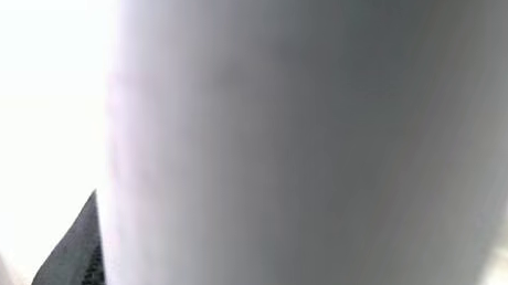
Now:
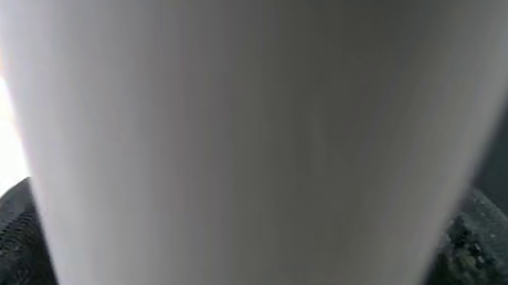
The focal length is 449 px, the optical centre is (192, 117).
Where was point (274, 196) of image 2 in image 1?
out of view
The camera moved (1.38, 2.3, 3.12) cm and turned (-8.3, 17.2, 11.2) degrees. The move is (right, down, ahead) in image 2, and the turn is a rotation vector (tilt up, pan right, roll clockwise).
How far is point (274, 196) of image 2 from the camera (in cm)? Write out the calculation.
Match in image 1: out of view, so can't triangulate
Depth by eye ≈ 4.5 cm
